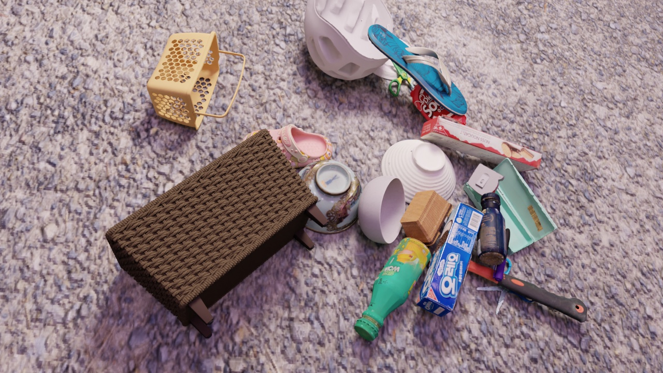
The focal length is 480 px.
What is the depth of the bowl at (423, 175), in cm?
105.4
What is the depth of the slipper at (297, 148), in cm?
100.7
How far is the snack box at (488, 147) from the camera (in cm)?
107.8
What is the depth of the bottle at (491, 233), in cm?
97.6
